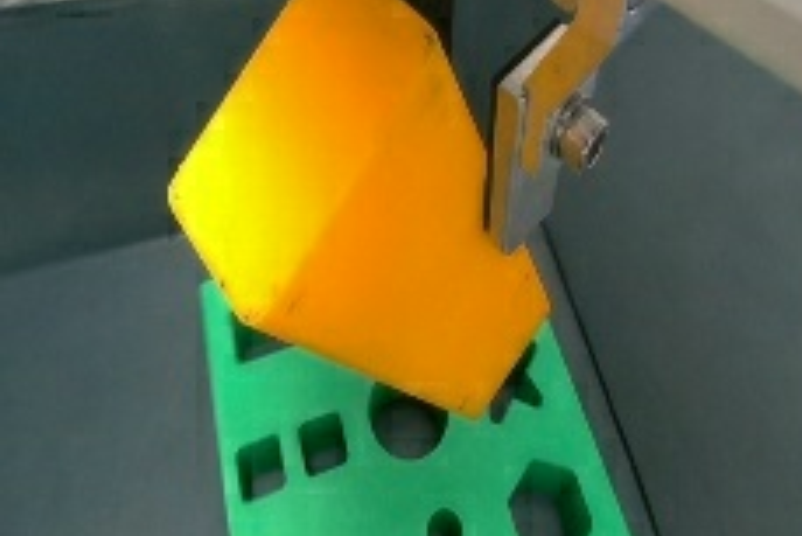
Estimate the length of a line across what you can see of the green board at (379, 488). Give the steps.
Actual size ≈ 23.3 cm
Endpoints: (230, 507), (602, 462)
Size in pixels = sqrt((602 - 230)^2 + (507 - 462)^2) = 375 px
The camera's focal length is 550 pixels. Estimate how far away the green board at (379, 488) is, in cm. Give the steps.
Depth = focal length * actual size / size in pixels = 550 * 23.3 / 375 = 34.2 cm
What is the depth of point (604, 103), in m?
0.465
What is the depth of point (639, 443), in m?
0.404
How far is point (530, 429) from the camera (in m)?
0.361
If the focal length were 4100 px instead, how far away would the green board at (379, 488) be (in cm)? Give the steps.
Depth = focal length * actual size / size in pixels = 4100 * 23.3 / 375 = 254.7 cm
